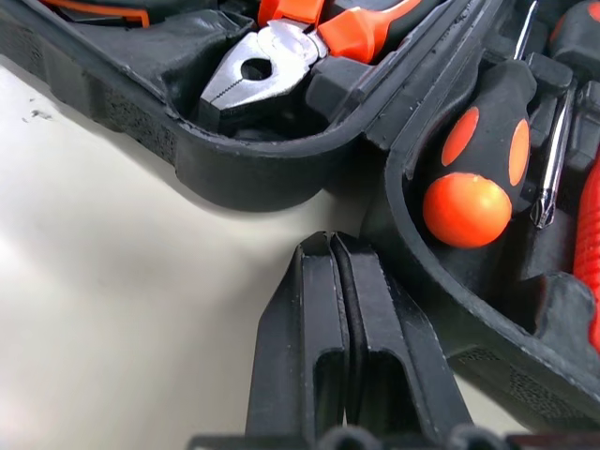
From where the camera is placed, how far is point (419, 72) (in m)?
0.10

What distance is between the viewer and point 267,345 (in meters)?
0.06

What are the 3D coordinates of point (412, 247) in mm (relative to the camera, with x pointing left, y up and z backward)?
(-22, -4, -73)

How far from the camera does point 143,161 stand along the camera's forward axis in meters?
0.10

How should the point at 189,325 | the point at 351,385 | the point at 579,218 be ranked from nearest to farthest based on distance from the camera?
1. the point at 351,385
2. the point at 189,325
3. the point at 579,218

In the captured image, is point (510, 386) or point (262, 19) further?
point (262, 19)

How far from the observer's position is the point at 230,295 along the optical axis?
3.54 inches

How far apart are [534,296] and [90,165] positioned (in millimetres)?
110

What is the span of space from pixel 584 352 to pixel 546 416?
17mm

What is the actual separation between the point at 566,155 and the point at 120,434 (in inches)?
5.66

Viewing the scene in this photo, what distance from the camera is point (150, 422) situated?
73mm

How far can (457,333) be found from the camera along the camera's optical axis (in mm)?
75

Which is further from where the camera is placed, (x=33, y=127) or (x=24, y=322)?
(x=33, y=127)

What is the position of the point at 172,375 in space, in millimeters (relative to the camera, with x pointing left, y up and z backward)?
(27, -31, -78)

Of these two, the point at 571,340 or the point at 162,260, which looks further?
the point at 162,260

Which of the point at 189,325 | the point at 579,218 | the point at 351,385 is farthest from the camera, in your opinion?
the point at 579,218

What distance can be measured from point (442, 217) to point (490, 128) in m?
0.03

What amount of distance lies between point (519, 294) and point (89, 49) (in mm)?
110

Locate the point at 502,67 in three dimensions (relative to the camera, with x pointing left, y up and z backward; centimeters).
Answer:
(-6.8, 5.4, -12.4)

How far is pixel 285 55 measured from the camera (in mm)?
100

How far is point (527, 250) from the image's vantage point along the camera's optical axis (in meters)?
0.10

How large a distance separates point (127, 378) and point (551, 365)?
0.08 meters

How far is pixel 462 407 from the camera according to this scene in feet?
0.18
